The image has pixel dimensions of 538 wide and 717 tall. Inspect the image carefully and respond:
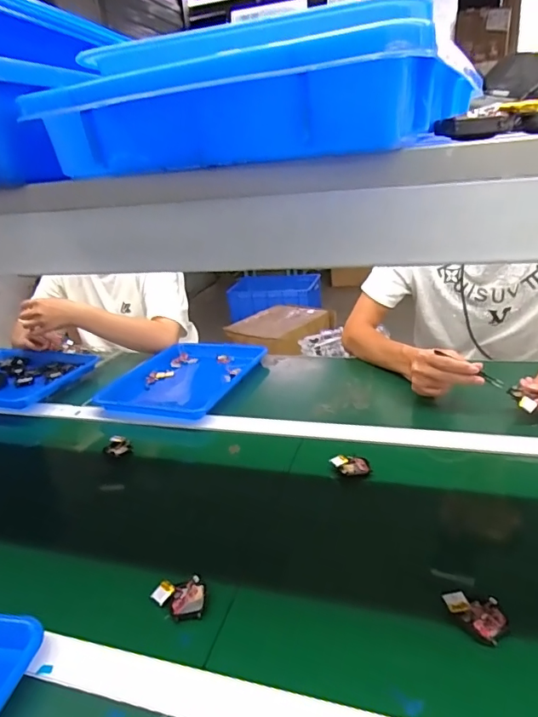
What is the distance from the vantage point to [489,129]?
0.844 ft

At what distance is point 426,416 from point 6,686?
67.5cm

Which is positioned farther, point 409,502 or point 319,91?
point 409,502

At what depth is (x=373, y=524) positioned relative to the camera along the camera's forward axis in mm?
1054

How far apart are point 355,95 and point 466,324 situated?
2.943ft

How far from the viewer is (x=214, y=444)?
787 millimetres

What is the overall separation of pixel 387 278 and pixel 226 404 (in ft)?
1.414

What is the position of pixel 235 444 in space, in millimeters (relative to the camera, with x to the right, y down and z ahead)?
(-53, 135, 772)

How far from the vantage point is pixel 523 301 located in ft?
3.126

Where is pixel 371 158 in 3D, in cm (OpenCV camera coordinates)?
(4.8, -9.4, 23.2)

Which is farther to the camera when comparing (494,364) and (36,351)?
(36,351)

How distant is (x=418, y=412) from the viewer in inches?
33.42

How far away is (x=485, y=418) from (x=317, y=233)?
64.0cm

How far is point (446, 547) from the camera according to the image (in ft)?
3.485

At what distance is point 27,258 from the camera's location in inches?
12.82

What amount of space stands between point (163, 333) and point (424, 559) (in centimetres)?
75.4

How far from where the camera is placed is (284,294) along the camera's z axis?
2820 millimetres

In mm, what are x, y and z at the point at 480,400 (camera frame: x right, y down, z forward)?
(470, 94, 1090)

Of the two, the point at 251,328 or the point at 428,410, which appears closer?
the point at 428,410

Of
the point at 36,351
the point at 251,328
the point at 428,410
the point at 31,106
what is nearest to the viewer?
the point at 31,106

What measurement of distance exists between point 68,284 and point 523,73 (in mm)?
1076

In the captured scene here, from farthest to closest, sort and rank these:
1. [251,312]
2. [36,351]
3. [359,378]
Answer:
[251,312]
[36,351]
[359,378]

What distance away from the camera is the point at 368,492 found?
1.033 meters
